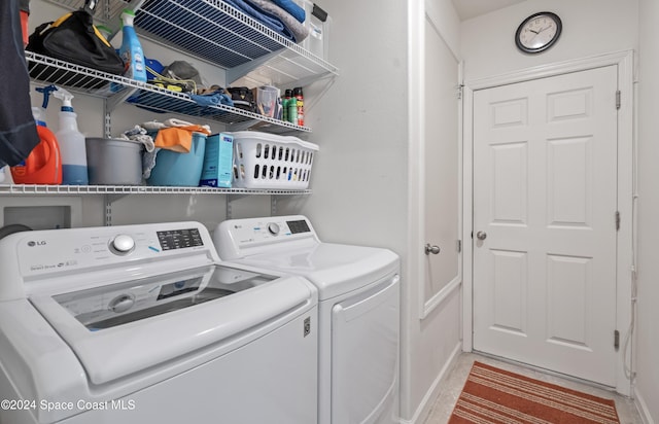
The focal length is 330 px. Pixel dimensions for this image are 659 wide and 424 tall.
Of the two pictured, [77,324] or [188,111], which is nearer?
[77,324]

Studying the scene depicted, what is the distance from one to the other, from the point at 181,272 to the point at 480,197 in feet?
7.48

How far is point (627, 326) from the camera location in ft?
6.95

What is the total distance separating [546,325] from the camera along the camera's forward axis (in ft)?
7.89

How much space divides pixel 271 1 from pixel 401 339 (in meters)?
1.73

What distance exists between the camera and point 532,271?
2445 mm

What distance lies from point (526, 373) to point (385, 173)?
1921 mm

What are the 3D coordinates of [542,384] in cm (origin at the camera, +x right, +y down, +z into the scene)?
(147, 119, 227)

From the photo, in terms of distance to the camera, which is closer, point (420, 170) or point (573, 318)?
point (420, 170)

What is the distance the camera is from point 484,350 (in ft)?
8.70

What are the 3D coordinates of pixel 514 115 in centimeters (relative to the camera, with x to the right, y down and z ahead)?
(139, -72, 247)

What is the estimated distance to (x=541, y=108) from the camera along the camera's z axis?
2367mm

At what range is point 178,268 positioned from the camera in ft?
4.00

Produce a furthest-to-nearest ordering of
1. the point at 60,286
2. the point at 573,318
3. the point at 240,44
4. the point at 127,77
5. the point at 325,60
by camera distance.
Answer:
1. the point at 573,318
2. the point at 325,60
3. the point at 240,44
4. the point at 127,77
5. the point at 60,286

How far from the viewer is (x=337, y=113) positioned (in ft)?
6.27

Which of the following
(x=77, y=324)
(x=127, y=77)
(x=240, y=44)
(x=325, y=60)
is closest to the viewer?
(x=77, y=324)

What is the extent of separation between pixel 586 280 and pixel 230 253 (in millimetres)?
2374

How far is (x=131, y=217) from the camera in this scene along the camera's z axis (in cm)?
149

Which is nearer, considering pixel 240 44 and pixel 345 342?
pixel 345 342

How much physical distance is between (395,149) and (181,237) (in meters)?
1.10

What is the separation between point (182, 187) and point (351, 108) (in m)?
1.03

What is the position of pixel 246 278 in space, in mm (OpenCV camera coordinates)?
(-286, 229, 1135)

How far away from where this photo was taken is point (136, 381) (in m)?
0.61
